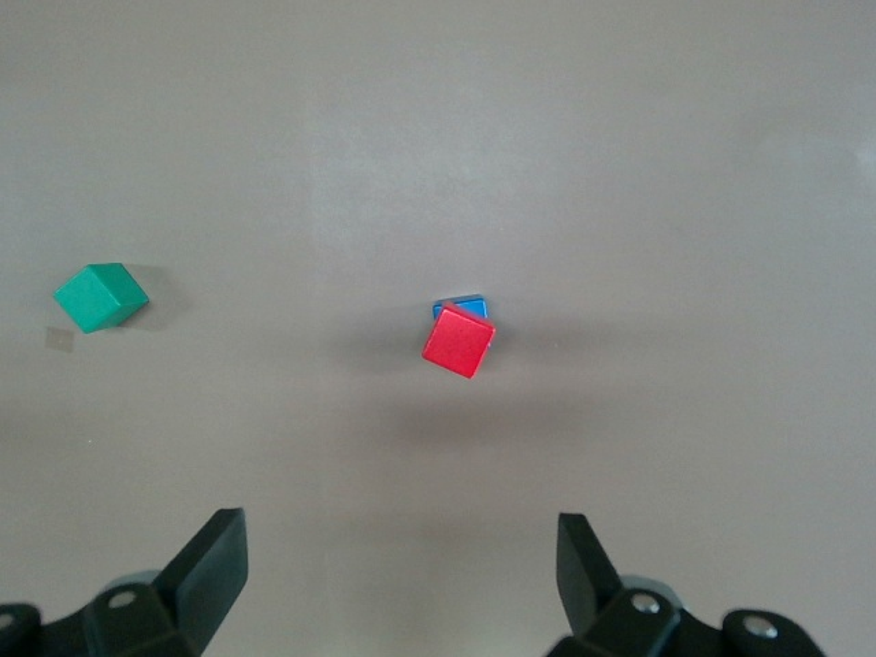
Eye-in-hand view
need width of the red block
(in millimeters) 50 millimetres
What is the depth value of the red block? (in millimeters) 451 millimetres
